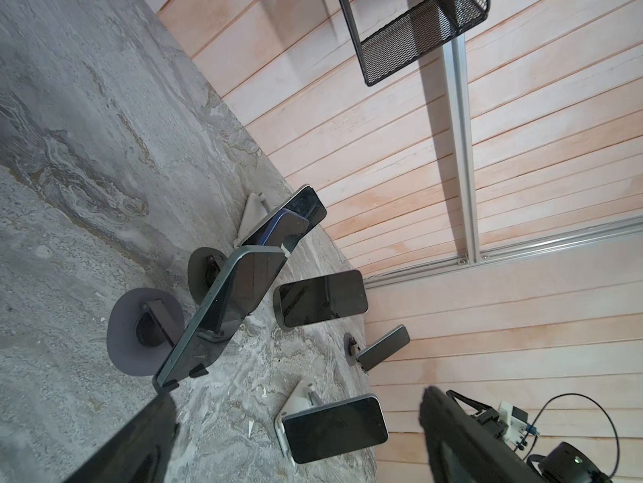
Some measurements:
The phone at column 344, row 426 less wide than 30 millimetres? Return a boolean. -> False
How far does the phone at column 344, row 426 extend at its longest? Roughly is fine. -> About 146 millimetres
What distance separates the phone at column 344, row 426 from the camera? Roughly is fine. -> About 397 millimetres
